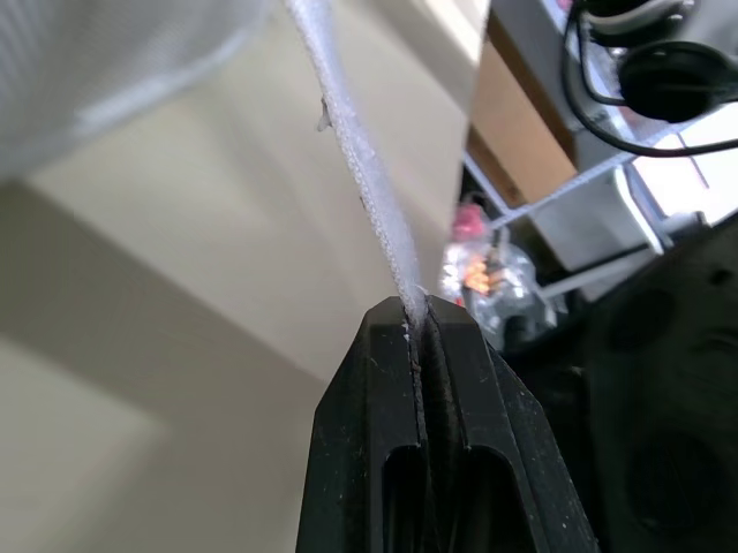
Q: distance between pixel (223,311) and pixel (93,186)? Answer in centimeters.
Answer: roughly 3.6 cm
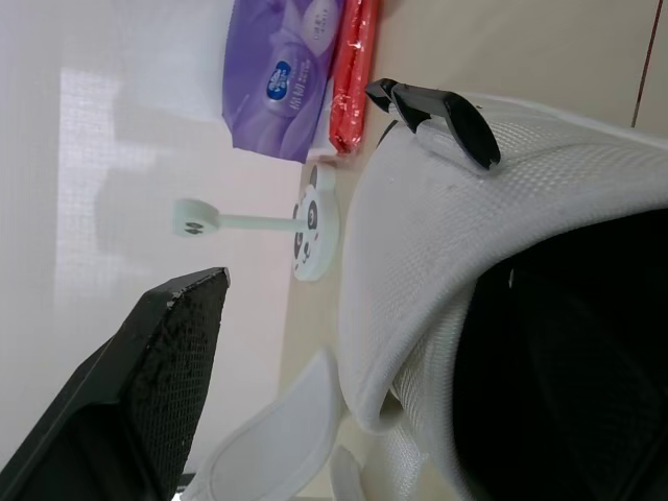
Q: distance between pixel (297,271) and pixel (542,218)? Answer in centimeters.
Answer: roughly 32.7 cm
